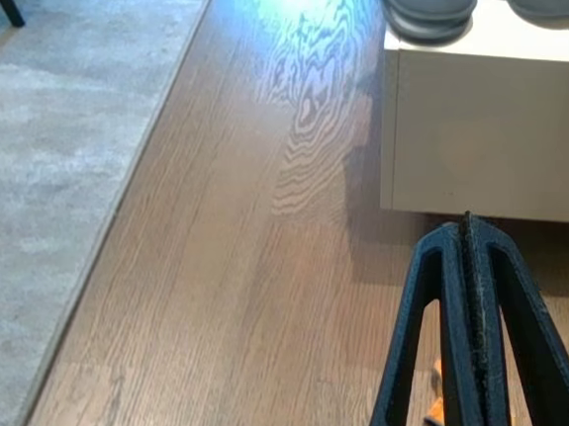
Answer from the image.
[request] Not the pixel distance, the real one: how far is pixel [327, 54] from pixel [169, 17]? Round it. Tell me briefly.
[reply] They're about 0.4 meters apart.
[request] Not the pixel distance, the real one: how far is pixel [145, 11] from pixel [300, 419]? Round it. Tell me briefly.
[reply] They're about 1.1 meters apart.
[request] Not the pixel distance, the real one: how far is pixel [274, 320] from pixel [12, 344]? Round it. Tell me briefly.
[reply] They're about 0.4 meters apart.
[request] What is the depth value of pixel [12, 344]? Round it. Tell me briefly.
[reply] Somewhere near 1.0 meters.
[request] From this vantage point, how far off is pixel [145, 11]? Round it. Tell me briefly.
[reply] Approximately 1.6 meters.
